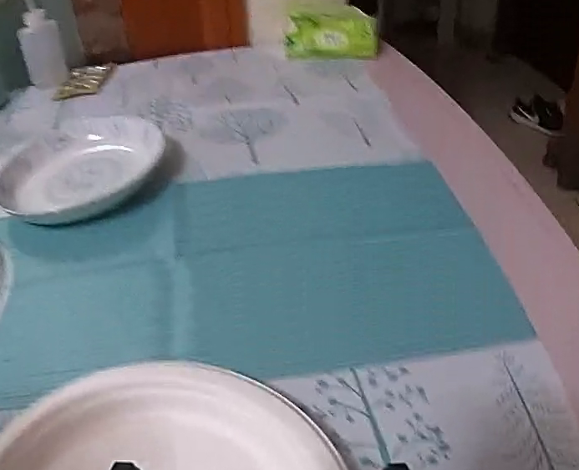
**Question:** Is point (273, 431) nearer to the point the photo was taken from than point (199, 108)? (yes/no)
**Answer:** Yes.

**Question:** I'd like the distance from the camera to point (281, 442). (in meters) A rough figure will do.
**Answer:** Maybe 0.26 m.

**Question:** How far from the camera would you say point (533, 194) is? (in meters) A rough figure will do.
**Answer:** It's roughly 0.46 m from the lens.

**Question:** If I drew a straight line from point (273, 431) to point (60, 48), how long would it be? (in meters) A rough figure will do.
**Answer:** Straight line: 0.69 m.

**Question:** is point (60, 48) nearer to camera compared to point (149, 127)
(yes/no)
**Answer:** No.

**Question:** Estimate how far from the lens point (325, 194) is. (in meters) A rough figure will do.
**Answer:** About 0.46 m.

